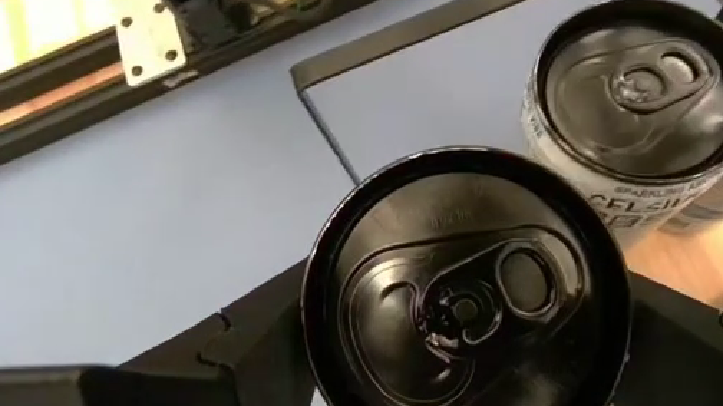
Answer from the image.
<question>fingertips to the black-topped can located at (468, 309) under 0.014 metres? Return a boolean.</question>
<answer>false</answer>
